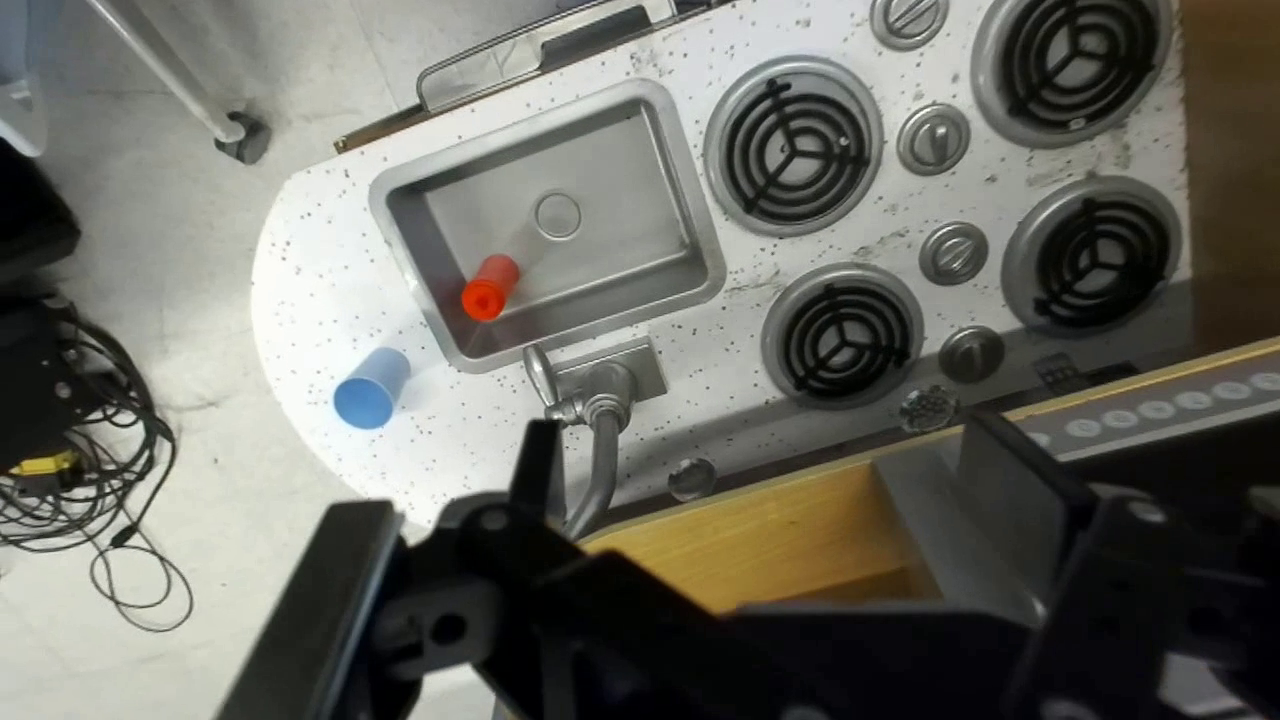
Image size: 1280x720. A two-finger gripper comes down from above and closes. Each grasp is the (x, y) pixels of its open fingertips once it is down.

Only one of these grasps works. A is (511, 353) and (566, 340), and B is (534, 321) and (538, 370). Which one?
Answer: A

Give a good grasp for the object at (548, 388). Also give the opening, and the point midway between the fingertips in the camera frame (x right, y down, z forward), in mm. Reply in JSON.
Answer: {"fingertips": [[538, 404], [546, 317]], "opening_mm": 80, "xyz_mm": [-80, 2, 611]}

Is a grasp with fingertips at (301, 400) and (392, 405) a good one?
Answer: No

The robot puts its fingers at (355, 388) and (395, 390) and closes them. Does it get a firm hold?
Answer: No

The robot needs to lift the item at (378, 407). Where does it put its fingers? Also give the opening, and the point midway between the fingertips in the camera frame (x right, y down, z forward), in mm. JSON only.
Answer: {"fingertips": [[341, 363], [408, 415]], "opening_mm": 65, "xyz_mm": [-208, 23, 580]}

